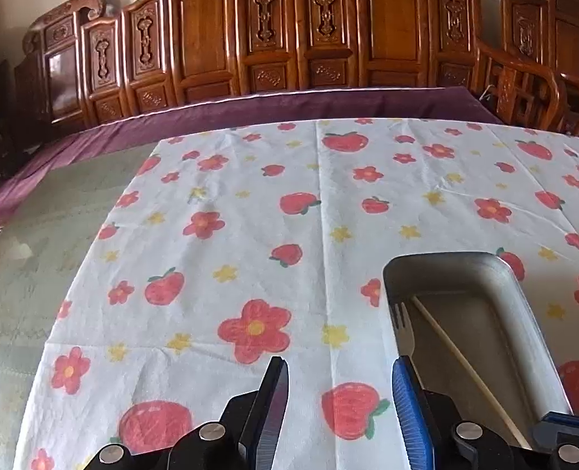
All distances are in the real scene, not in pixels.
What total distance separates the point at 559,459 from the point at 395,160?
0.513 meters

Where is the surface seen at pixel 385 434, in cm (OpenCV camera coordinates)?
(6.9, 14.9, 22.0)

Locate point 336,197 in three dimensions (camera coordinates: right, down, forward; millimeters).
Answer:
(62, -50, 455)

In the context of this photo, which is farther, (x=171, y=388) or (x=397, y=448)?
(x=171, y=388)

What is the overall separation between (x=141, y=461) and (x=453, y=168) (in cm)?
54.2

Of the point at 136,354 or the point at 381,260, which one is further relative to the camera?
the point at 381,260

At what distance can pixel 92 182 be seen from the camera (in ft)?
2.009

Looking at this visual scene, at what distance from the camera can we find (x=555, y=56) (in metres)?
0.991

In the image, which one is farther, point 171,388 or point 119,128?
point 119,128

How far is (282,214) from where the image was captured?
17.33 inches

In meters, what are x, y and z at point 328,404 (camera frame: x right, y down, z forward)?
(0.028, 0.132, 0.247)

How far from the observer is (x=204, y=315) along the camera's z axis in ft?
1.088

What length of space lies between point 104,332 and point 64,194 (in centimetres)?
42.9

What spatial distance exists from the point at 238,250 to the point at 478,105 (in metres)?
1.019

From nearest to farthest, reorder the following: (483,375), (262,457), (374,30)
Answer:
(262,457)
(483,375)
(374,30)

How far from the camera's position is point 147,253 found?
417mm

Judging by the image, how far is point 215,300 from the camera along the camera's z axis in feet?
1.131

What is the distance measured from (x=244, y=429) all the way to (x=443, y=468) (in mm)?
51

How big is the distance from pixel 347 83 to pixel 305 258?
1.037 metres

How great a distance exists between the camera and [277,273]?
14.29 inches

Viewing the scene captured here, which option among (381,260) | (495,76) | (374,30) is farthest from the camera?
(374,30)

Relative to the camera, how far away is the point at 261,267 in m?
0.372

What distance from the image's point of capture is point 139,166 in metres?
0.618
